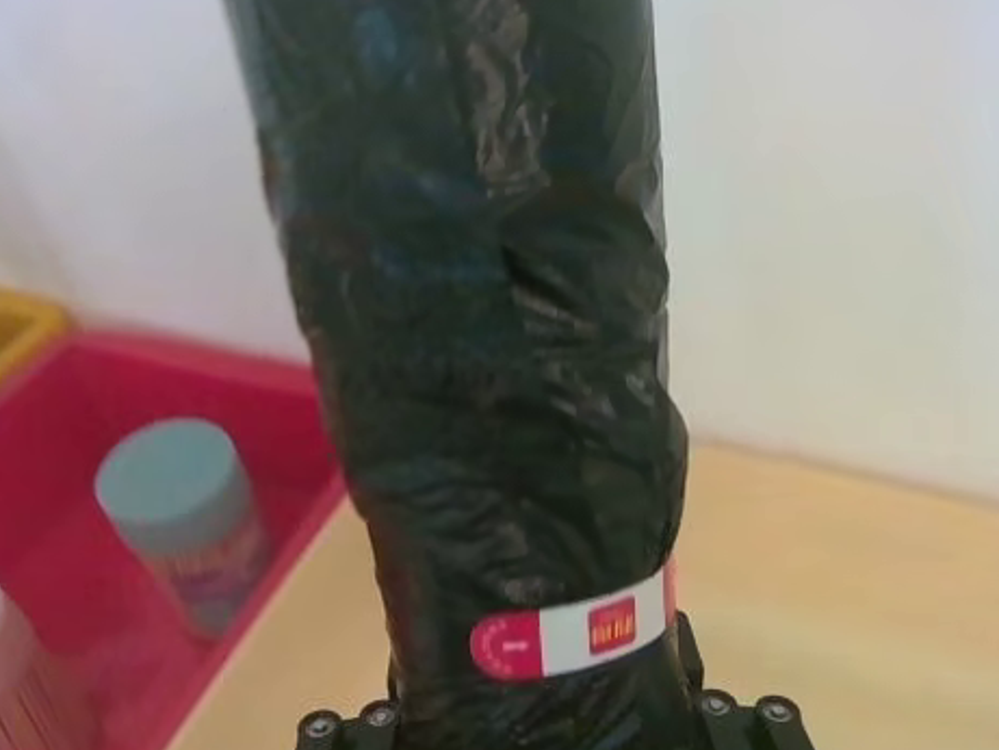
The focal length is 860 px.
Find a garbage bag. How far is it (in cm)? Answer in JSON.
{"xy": [458, 118], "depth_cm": 8.3}
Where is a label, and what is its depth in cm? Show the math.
Pixel: (575, 638)
Opposite edges: (476, 660), (672, 605)
Span in the image = √((672 - 476)² + (660 - 605)²) = 204 px
Physical span ≈ 2.9 cm
Depth = focal length × physical span / span in the image = 860 × 2.9 / 204 = 12.2 cm
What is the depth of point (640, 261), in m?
0.096
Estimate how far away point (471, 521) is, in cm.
10.5
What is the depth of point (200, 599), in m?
0.318
